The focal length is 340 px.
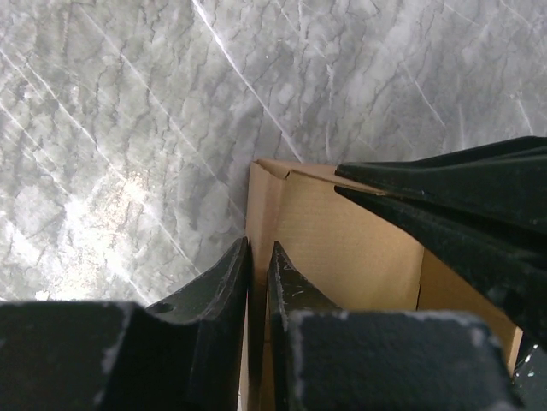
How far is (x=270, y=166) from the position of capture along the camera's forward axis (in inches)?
5.31

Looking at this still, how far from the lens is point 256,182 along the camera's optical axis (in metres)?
0.137

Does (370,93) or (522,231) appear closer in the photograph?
(522,231)

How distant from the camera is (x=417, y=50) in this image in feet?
0.577

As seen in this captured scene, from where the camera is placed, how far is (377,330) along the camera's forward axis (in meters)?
0.033

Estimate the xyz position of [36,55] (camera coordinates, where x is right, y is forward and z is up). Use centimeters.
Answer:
(-10.0, 14.0, 6.4)

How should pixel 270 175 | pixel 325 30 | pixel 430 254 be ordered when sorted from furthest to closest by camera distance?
1. pixel 430 254
2. pixel 325 30
3. pixel 270 175

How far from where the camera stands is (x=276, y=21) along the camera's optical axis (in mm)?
158

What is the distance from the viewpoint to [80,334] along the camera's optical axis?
0.106 ft

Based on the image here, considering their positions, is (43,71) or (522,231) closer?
(522,231)

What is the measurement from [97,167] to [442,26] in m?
0.190

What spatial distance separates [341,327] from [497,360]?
0.015m

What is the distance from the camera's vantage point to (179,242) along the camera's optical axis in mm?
167

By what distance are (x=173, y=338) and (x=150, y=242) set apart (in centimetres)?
12.7

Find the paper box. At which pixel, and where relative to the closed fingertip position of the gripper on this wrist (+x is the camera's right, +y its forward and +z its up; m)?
(342, 232), offset (0.043, 0.030, 0.004)

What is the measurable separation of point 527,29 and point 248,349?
0.227 meters

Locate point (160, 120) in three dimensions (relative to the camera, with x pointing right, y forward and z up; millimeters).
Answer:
(-52, 155, 40)

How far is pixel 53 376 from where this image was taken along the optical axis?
0.030m
